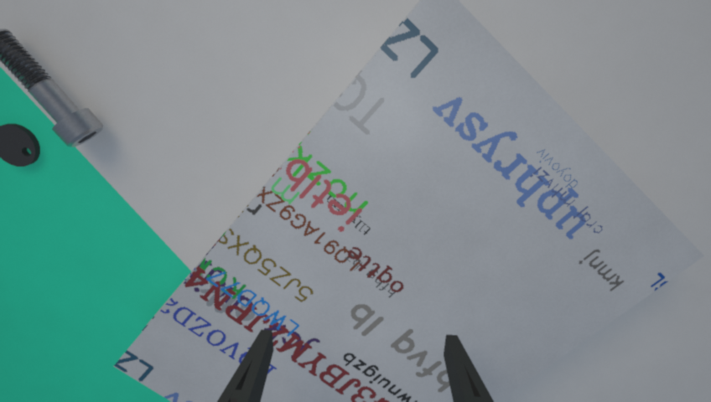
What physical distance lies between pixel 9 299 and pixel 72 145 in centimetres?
10.9

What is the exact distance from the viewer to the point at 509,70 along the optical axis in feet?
0.437

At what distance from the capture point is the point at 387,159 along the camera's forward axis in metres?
0.146

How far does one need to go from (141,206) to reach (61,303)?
7.7 centimetres

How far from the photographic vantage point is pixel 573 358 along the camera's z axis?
0.676 ft

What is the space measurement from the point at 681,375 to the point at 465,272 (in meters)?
0.143

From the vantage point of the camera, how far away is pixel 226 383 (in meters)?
0.189

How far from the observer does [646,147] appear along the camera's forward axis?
0.543ft

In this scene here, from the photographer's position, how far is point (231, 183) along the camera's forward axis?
179 millimetres

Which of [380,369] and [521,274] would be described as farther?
[380,369]

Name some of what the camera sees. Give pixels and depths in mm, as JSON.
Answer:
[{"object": "bolt", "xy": [48, 94], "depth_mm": 156}]

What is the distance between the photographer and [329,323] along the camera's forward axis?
0.570 ft

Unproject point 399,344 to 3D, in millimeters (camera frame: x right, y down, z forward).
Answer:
(19, 62, 176)

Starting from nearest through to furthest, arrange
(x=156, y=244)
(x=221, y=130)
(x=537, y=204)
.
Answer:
(x=537, y=204) → (x=221, y=130) → (x=156, y=244)

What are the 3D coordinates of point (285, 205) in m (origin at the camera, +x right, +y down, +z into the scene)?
(-0.026, 0.002, 0.154)

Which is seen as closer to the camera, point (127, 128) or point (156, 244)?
point (127, 128)

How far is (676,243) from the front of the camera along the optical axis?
6.02 inches

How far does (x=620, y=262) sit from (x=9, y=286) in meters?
0.282
